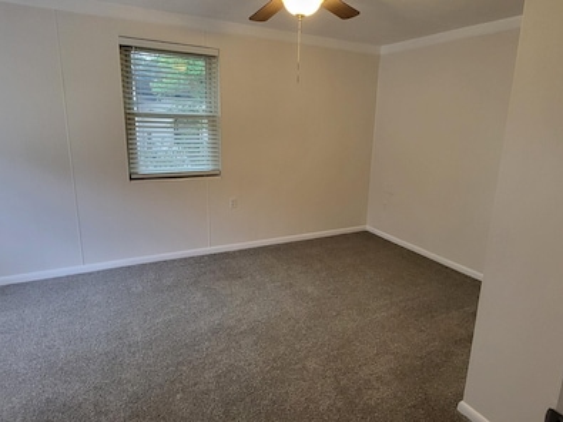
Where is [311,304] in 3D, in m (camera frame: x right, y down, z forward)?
(0.25, 0.73, 2.81)

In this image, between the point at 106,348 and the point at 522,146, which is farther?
the point at 106,348

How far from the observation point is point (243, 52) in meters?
3.55

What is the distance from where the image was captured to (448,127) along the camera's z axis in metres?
3.46

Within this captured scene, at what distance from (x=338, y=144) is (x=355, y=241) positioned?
3.89ft

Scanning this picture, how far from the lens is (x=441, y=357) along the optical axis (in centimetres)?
217

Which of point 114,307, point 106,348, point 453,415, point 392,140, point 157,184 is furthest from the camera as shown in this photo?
point 392,140

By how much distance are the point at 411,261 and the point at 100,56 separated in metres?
3.42

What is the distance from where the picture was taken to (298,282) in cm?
319

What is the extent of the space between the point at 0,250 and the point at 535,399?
3.74 meters

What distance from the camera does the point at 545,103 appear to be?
1.25 m

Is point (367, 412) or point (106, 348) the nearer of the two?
point (367, 412)

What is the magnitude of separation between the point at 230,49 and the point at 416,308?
2870 mm

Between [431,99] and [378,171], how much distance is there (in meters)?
1.11

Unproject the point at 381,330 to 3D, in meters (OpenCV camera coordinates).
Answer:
(0.70, 0.82, 2.46)

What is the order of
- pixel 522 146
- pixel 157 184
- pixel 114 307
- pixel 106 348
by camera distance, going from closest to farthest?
pixel 522 146 → pixel 106 348 → pixel 114 307 → pixel 157 184

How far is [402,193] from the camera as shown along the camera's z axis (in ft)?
13.5

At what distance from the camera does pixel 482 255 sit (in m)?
3.25

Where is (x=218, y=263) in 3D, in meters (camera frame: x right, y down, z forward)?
(-0.61, 0.52, 3.62)

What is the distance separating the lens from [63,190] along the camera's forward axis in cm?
317

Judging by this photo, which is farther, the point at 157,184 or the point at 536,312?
the point at 157,184

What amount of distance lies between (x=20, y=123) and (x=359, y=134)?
131 inches

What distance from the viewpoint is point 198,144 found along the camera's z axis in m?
3.61
